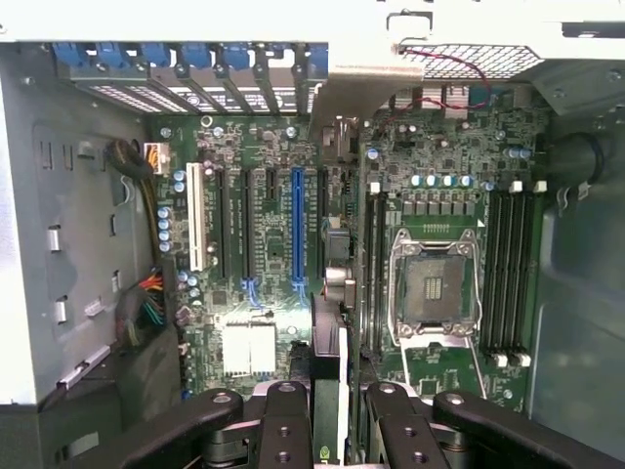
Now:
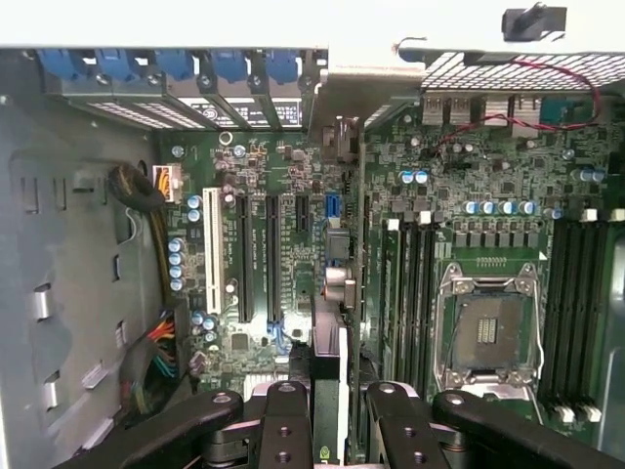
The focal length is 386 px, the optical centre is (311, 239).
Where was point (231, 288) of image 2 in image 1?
[212, 250]
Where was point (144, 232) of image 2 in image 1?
[136, 198]
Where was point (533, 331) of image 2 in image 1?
[473, 289]
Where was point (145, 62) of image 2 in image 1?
[134, 53]
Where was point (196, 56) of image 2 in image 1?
[173, 48]
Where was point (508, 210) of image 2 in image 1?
[448, 183]
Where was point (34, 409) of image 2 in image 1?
[48, 320]
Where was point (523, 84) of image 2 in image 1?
[449, 73]
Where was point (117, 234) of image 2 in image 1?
[114, 197]
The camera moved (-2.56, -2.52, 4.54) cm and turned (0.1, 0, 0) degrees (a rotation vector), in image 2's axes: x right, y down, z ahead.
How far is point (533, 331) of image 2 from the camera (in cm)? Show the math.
Match in image 1: (473, 289)
Lens distortion: small
Corrected for the turn = (473, 289) rotated by (-0.1, 0, 0) degrees = (473, 290)
Parallax in x = 473 - 533 = -60 px
Pixels from centre = 473 - 311 = 162 px
Depth = (focal length * move right - pixels from centre * move ahead) / parallax = (386 * (-2.56) - 162 * 4.54) / (-60) = (-988.16 - 735.48) / (-60) = -1723.64 / (-60) = 28.7 cm
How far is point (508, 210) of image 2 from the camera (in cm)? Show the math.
Match in image 1: (448, 183)
Lens distortion: small
Corrected for the turn = (448, 183) rotated by (-0.1, 0, 0) degrees = (448, 184)
Parallax in x = 448 - 508 = -60 px
Pixels from centre = 448 - 311 = 137 px
Depth = (focal length * move right - pixels from centre * move ahead) / parallax = (386 * (-2.56) - 137 * 4.54) / (-60) = (-988.16 - 621.98) / (-60) = -1610.14 / (-60) = 26.8 cm
